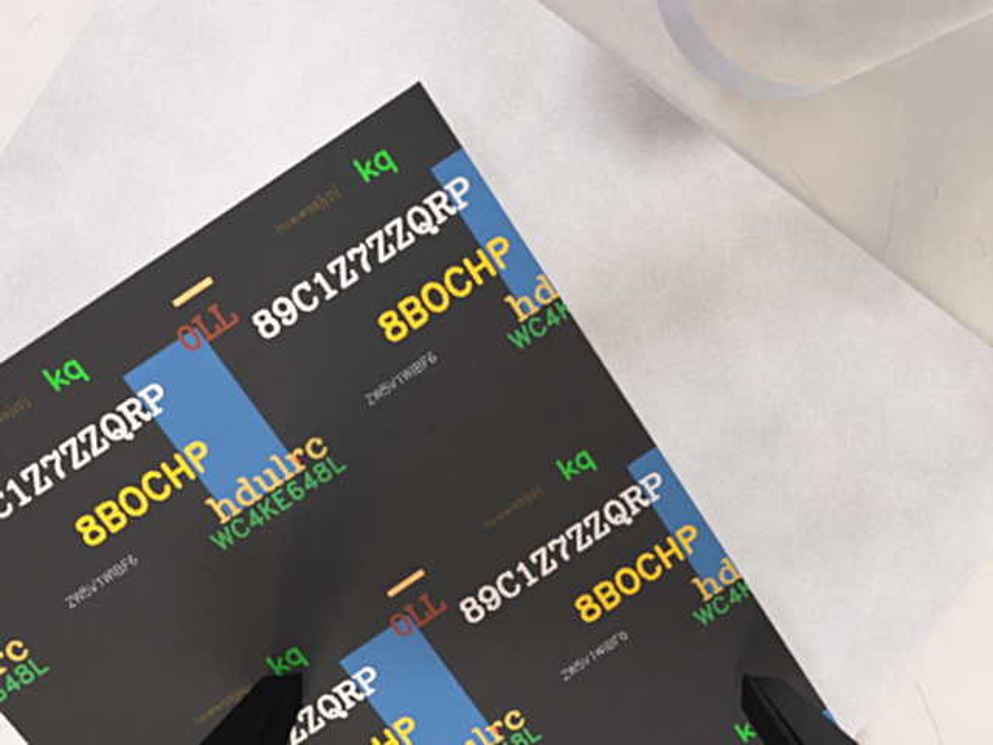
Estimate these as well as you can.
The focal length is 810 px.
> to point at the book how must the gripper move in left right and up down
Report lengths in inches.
left by 1.2 inches; up by 1.5 inches
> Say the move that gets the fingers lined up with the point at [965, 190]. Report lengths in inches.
right by 4.2 inches; up by 3.9 inches
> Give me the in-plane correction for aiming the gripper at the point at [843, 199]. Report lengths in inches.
right by 3.0 inches; up by 3.8 inches
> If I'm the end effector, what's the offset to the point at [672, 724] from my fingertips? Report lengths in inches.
right by 1.2 inches; down by 0.4 inches; forward by 0.2 inches
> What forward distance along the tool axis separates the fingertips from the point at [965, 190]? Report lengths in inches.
1.9 inches
